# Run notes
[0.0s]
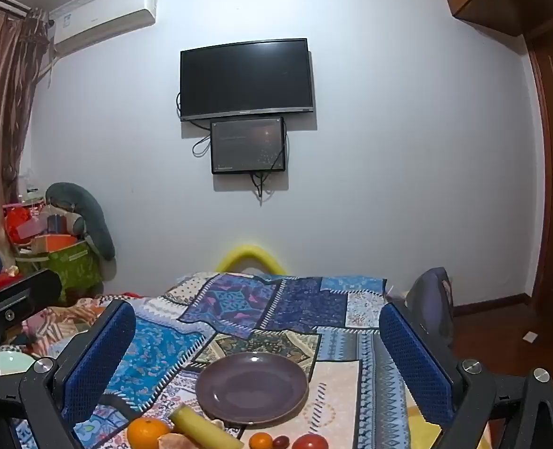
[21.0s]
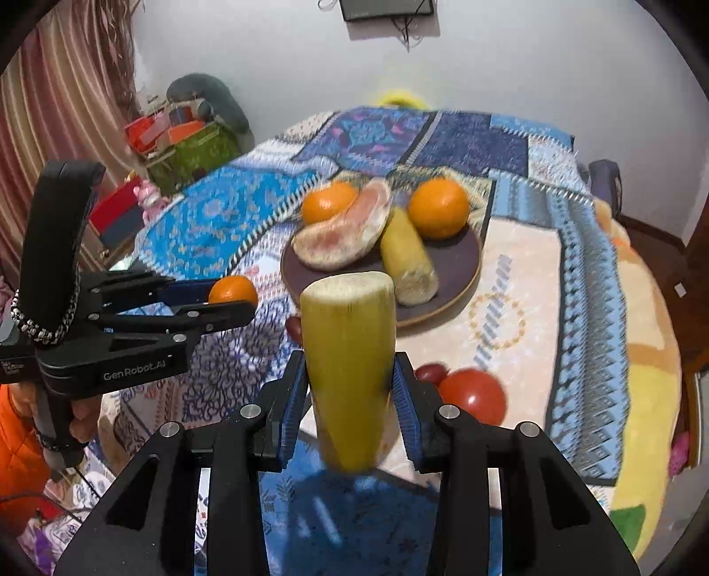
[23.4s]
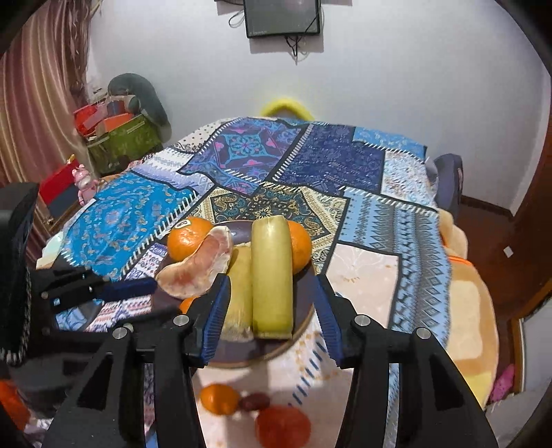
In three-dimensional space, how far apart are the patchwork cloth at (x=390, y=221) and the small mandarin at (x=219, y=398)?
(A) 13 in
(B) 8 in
A
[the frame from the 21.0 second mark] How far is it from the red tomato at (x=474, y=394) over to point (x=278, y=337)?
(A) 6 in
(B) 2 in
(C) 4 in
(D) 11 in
A
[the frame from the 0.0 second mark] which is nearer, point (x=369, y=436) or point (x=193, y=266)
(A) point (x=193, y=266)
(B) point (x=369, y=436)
B
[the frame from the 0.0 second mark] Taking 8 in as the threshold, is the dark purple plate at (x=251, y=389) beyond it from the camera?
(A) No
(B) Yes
B
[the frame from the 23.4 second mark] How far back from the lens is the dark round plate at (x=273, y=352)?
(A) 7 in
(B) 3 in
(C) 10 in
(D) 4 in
A
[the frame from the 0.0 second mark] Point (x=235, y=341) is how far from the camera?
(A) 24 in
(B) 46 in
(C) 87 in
A
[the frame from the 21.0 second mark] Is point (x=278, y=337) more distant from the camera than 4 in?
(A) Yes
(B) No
A
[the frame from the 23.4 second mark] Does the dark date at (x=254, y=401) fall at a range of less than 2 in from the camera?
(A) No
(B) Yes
A
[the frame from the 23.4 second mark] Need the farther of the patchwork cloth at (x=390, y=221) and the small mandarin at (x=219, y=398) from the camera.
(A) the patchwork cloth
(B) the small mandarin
A
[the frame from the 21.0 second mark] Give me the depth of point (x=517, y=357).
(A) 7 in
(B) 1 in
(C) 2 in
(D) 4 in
A
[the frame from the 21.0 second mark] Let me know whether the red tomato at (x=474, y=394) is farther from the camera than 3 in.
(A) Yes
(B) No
A
